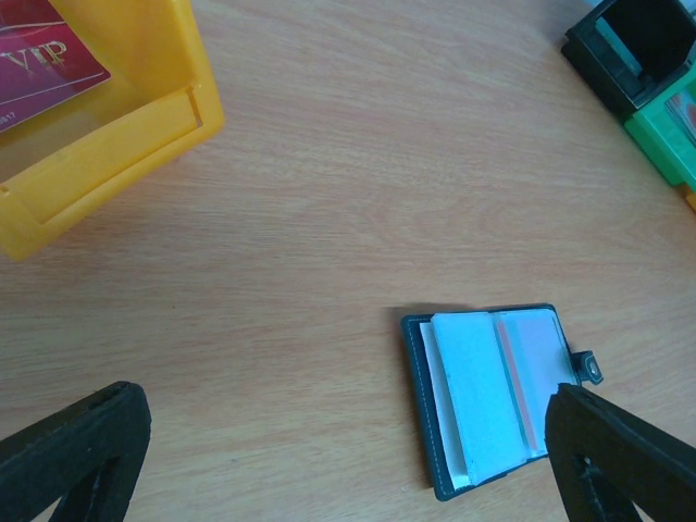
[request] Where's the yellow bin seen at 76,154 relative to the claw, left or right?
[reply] Left, no doubt.
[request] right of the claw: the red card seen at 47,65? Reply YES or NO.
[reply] NO
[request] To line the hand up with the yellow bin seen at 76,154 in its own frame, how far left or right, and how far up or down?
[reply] Move 11.4 cm to the left and 3.4 cm up.
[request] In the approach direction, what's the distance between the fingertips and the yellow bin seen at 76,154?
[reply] 10.5 cm ahead.
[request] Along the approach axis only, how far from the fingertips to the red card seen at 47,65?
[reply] The red card seen at 47,65: 16.6 cm.
